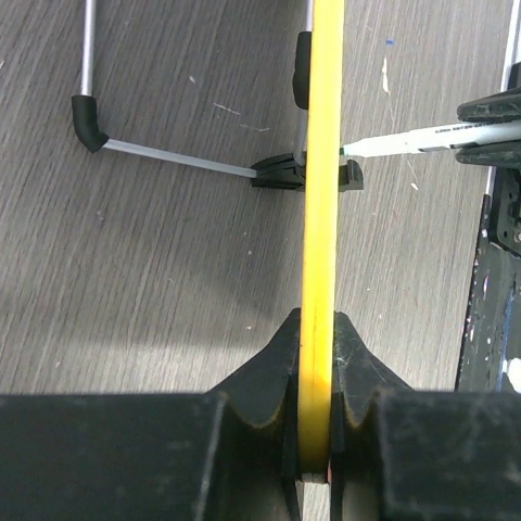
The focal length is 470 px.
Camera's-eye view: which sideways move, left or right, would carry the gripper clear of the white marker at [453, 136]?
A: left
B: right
A: left
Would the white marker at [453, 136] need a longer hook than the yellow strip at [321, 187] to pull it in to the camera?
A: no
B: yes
B: yes
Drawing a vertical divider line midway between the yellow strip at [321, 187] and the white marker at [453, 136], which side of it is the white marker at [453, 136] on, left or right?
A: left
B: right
B: right
